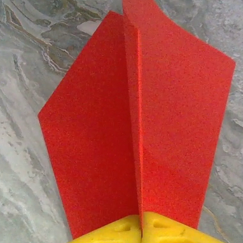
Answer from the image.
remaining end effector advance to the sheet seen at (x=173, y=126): 6.2 cm
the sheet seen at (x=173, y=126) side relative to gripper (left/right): right
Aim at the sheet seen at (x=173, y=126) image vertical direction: up
